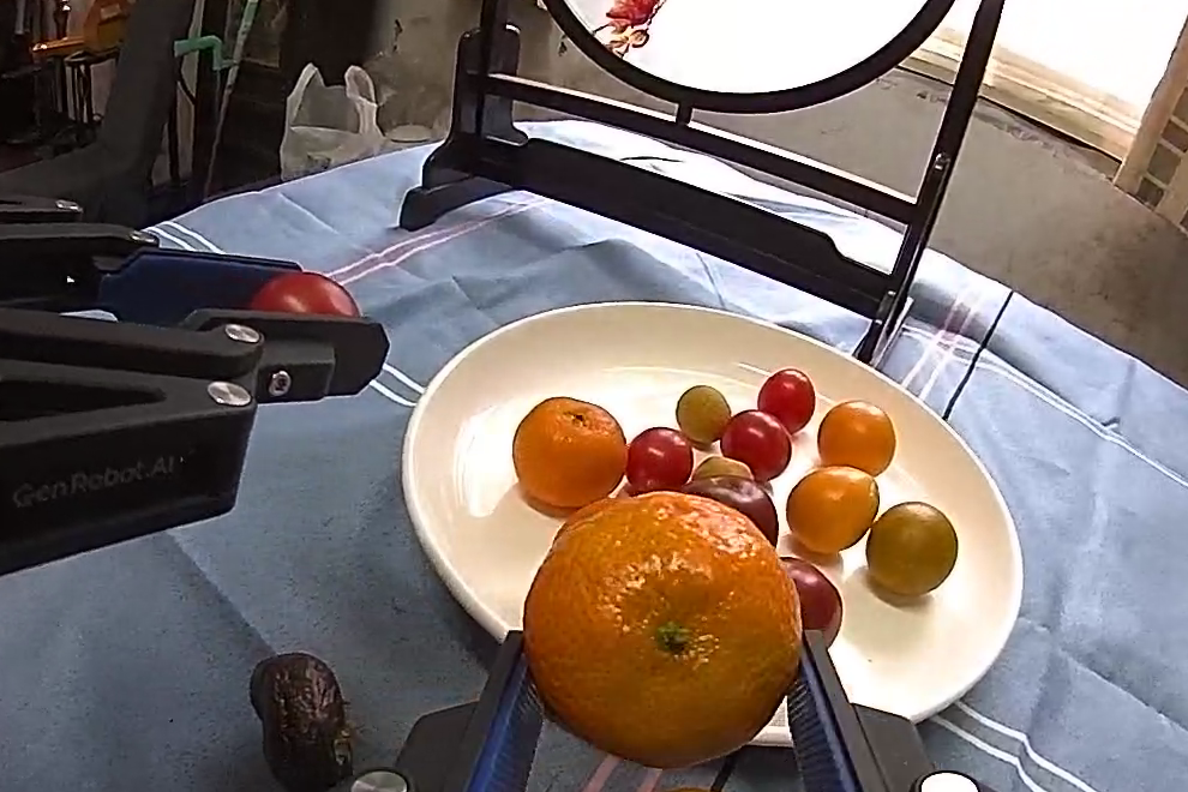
Suppose the white plate @ (905,657) moved straight down the image without any sideways drift. Would it end up in the left half of the frame?
Answer:
no
Turn this picture through a half turn: is the white plate @ (905,657) then on the left or right of it?
Answer:
left
If y grows downward from the top of the photo, does the tangerine @ (659,613) have a smaller y than the red tomato @ (759,441)?
Answer:
no
